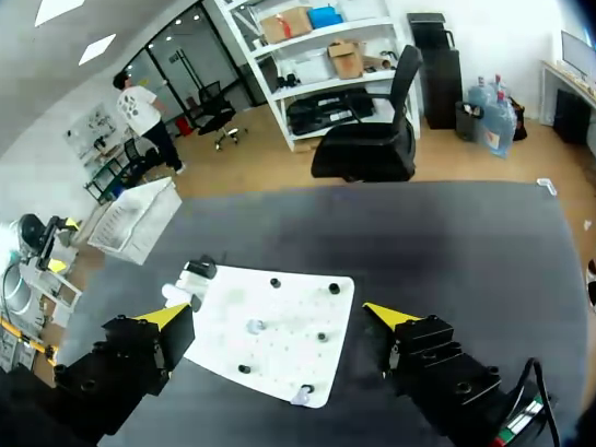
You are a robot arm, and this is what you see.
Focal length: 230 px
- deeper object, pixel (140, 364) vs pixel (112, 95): Pixel (112, 95).
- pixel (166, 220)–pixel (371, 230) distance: 49.3 centimetres.
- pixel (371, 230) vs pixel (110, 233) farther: Pixel (110, 233).
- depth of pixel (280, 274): 31.2 centimetres.
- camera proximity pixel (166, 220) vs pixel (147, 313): Pixel (147, 313).
